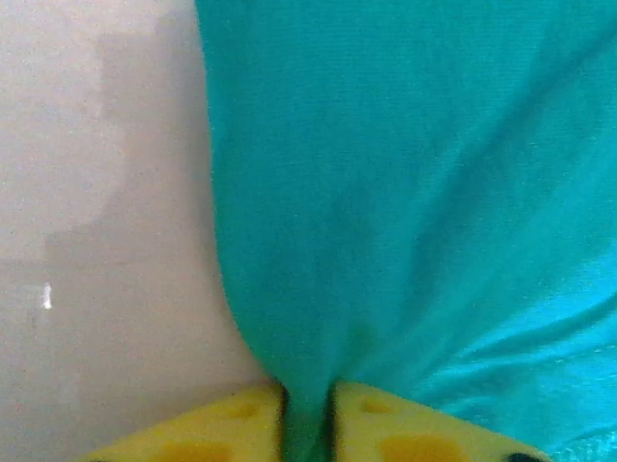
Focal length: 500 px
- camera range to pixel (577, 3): 8 centimeters
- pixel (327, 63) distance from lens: 7 centimeters
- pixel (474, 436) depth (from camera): 7 centimeters
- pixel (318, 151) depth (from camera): 8 centimeters
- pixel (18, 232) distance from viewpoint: 7 centimeters
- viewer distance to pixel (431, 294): 9 centimeters
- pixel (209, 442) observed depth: 7 centimeters
